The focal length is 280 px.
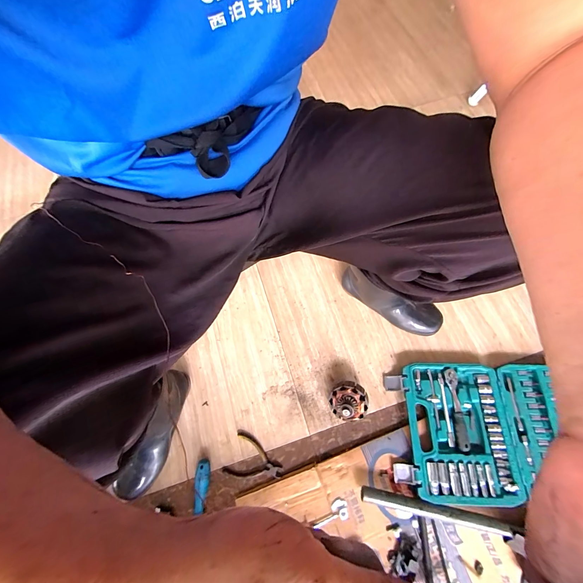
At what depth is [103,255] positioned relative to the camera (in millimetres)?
298

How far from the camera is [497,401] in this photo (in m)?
0.581

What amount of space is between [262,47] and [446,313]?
2.188ft

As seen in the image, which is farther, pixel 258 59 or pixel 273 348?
pixel 273 348

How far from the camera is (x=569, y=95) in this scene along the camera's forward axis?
0.141 meters

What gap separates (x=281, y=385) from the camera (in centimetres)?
62.9

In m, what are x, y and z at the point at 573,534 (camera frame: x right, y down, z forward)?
(0.096, 0.082, 0.094)

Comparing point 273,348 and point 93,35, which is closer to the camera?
point 93,35

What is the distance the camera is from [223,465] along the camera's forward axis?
1.887 ft

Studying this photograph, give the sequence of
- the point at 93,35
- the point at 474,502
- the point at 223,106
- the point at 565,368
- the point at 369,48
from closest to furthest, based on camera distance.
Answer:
the point at 565,368 → the point at 93,35 → the point at 223,106 → the point at 474,502 → the point at 369,48

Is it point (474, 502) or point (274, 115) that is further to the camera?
point (474, 502)

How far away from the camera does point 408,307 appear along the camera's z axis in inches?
24.97

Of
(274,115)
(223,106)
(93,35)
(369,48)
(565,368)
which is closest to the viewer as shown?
(565,368)

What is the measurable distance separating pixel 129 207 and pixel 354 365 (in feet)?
1.749

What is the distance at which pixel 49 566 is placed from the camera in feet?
0.306

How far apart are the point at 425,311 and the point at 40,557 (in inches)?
25.99

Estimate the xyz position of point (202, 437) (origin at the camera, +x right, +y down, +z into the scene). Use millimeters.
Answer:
(-190, 314, 595)

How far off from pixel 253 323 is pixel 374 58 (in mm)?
1040

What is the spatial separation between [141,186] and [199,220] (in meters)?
0.071

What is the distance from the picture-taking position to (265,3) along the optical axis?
0.562 ft

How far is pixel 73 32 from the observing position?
162mm

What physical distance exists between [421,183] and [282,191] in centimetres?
18.1

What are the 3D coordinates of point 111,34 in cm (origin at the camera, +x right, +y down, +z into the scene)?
(-11.3, -16.1, 17.4)
